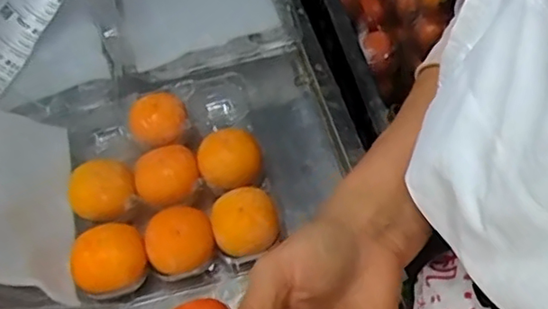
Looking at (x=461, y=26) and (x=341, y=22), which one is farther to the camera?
(x=341, y=22)

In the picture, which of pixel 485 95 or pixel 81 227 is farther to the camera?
pixel 81 227

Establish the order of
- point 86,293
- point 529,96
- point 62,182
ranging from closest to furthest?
point 529,96, point 86,293, point 62,182

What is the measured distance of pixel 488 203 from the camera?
0.232 m

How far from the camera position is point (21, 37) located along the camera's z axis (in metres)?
0.593

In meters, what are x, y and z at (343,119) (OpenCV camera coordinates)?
(0.064, -0.032, 0.537)

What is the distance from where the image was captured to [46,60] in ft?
1.921

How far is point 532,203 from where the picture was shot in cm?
20.8

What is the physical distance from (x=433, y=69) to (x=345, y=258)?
0.460ft

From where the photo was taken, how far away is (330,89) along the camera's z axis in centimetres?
55.8

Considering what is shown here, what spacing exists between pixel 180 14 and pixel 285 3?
0.112 metres

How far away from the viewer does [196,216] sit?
46.4 cm

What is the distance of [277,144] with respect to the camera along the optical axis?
1.767 ft

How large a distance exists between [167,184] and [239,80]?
14.9 cm

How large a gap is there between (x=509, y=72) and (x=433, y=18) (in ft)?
1.540

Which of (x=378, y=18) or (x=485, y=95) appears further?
(x=378, y=18)

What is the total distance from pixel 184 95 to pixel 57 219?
0.566 ft

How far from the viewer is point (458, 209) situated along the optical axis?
251 mm

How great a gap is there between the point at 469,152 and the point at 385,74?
1.569 feet

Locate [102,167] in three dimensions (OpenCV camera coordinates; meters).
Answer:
(-0.144, 0.011, 0.498)

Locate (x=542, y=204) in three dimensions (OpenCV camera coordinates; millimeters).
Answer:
(95, 18, 202)

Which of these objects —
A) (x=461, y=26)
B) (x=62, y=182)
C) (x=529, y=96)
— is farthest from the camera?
(x=62, y=182)

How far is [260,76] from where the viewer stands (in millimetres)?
597
